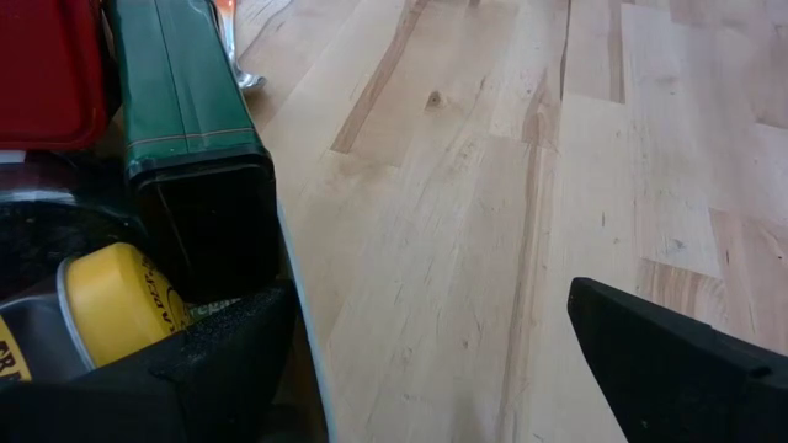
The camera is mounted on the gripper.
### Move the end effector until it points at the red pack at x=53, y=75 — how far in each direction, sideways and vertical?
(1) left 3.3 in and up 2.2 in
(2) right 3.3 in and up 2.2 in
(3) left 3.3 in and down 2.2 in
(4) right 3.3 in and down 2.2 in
(1) left 3.3 in and up 2.2 in

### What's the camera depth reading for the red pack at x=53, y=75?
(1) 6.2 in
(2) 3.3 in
(2) 3.3 in

